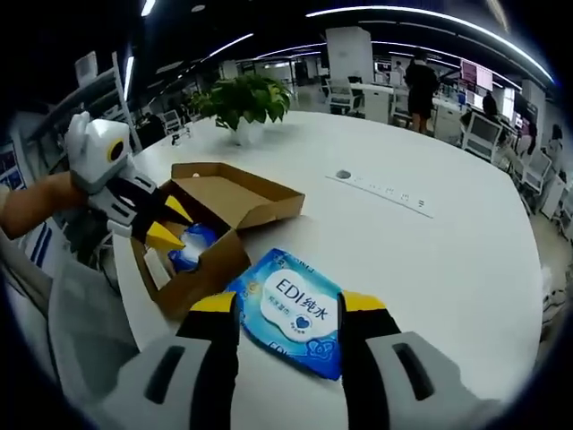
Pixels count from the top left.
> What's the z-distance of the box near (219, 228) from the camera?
29.4 cm
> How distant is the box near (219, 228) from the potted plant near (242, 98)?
51.5 cm
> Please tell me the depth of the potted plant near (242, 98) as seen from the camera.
57.3 cm
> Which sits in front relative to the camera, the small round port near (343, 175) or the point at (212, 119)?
the small round port near (343, 175)
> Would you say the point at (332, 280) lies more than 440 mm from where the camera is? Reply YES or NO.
NO
